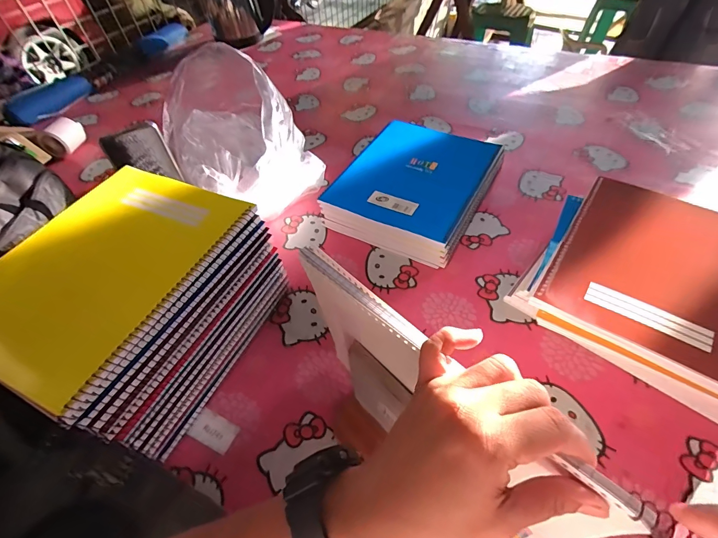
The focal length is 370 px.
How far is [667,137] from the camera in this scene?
69.2cm

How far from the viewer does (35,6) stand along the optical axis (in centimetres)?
97.6

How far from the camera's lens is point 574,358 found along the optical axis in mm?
428

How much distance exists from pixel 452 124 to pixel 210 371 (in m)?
0.659

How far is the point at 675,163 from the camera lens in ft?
2.108

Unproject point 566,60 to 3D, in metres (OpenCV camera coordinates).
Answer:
(0.517, -0.519, 0.924)

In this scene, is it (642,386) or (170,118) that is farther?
(170,118)

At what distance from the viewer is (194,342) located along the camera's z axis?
379 mm

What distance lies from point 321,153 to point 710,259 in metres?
0.599

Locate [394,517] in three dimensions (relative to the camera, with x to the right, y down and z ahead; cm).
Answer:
(1.7, 12.0, 17.8)

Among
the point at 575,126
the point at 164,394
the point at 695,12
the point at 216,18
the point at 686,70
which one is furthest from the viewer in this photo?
the point at 695,12

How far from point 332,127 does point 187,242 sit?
1.379ft

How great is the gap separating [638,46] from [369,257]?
1.543m

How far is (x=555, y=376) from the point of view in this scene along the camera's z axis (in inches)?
16.37

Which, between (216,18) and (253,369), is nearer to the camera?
(253,369)

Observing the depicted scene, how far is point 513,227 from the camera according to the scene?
1.878 feet

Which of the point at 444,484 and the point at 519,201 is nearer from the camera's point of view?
the point at 444,484

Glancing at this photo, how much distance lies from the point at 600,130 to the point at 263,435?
800 mm

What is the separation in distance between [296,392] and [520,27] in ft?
7.644

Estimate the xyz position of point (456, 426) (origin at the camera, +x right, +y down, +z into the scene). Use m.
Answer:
(0.046, 0.075, 0.176)

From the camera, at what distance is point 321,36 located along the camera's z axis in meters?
1.159

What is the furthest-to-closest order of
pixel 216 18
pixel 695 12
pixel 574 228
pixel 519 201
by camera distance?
1. pixel 695 12
2. pixel 216 18
3. pixel 519 201
4. pixel 574 228

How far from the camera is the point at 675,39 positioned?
1.296 meters
